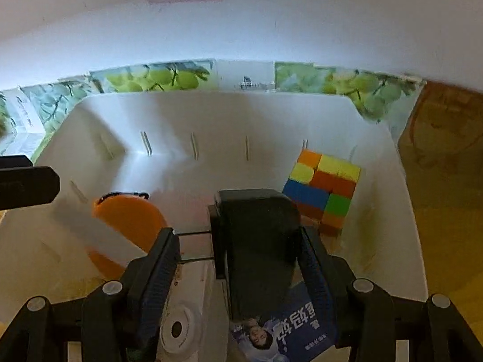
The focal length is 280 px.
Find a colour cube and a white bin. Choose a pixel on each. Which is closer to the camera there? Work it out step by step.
Colour cube: pixel (322, 184), depth ≈ 21.2 cm
White bin: pixel (181, 147), depth ≈ 30.8 cm
Depths: 21.2 < 30.8
Answer: colour cube
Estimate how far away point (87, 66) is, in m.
0.278
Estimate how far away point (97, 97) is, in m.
0.270
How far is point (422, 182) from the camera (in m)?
0.265
